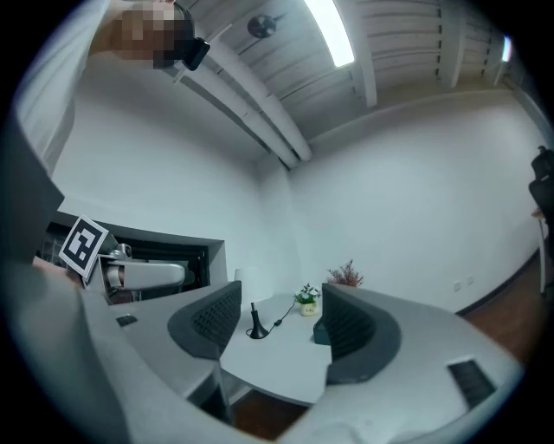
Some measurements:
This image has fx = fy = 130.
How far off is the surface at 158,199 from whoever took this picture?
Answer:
About 26.5in.
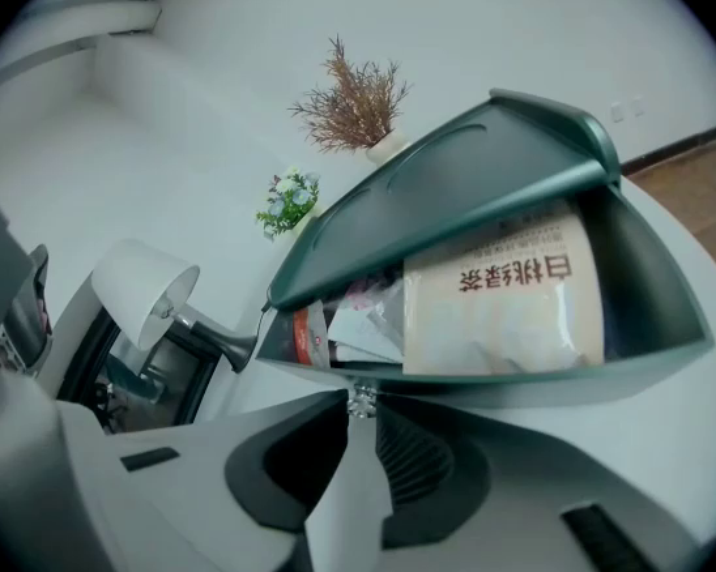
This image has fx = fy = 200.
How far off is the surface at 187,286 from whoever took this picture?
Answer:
About 12.3in.
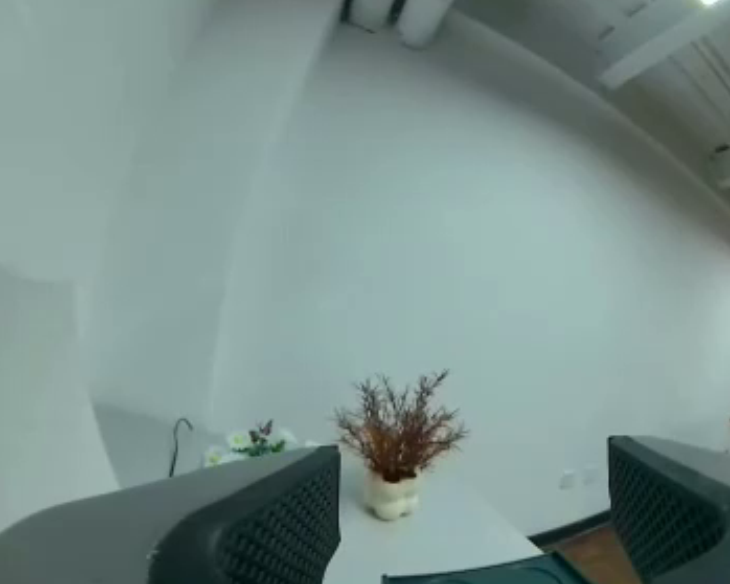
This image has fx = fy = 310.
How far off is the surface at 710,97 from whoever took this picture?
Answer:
About 39.7in.
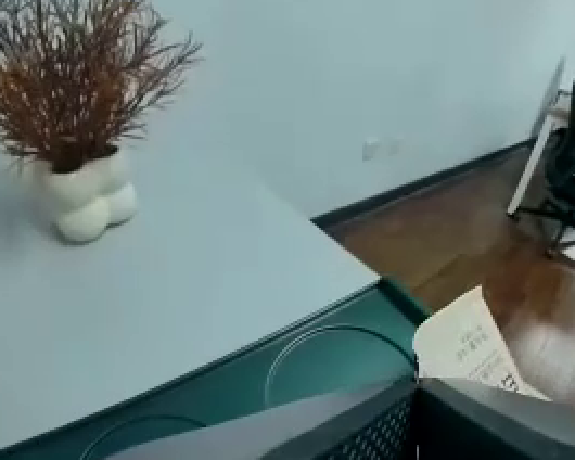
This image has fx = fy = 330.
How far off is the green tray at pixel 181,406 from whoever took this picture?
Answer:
About 6.0in.
